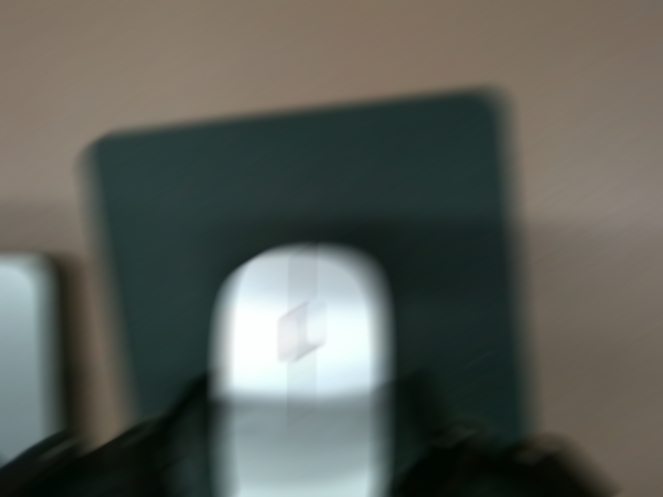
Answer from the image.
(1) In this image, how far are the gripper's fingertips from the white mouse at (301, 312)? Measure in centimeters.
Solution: 4.4cm.
